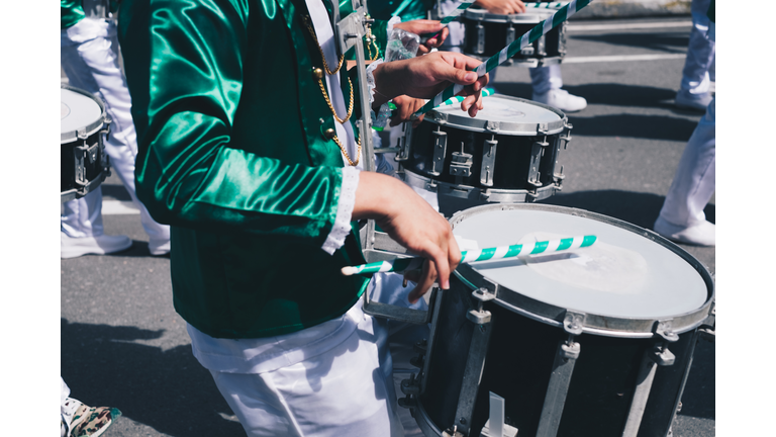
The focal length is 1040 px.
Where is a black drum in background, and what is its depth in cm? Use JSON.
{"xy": [487, 153], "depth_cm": 216.5}
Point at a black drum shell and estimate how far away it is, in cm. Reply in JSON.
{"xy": [474, 145], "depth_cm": 217.9}
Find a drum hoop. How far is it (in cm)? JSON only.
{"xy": [590, 319], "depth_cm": 141.9}
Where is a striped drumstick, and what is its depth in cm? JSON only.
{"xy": [479, 254], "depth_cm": 148.8}
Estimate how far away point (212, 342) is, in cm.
154.5
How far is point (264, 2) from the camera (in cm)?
137.7
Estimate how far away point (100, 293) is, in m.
2.64
